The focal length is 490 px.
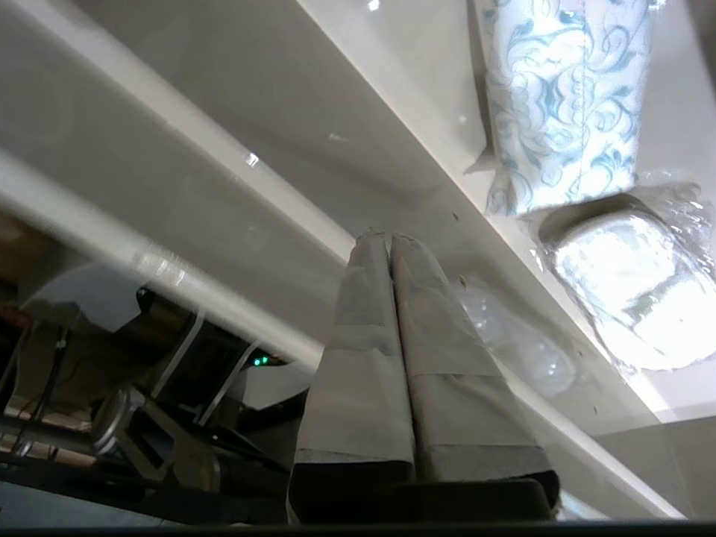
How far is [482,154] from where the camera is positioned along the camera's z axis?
39.2 centimetres

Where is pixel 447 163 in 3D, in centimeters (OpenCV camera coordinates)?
(7.2, -8.5, 40.1)

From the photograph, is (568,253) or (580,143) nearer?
(580,143)

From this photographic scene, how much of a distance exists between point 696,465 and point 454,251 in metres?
0.570

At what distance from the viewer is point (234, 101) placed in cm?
33.4

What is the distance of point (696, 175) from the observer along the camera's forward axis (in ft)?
1.344

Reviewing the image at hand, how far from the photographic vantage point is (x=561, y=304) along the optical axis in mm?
548

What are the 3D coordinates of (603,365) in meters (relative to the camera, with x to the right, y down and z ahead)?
(0.320, 0.127, 0.641)

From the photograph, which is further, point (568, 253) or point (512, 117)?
point (568, 253)

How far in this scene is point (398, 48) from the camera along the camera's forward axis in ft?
1.099

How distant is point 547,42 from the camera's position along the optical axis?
265 millimetres

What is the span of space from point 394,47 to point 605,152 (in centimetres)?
15.4

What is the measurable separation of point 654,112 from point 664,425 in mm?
603

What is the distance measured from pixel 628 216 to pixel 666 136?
0.219 ft

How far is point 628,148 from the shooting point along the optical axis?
0.316 meters

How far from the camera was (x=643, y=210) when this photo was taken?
41.6cm

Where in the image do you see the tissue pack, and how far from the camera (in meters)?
(563, 105), 0.286 meters
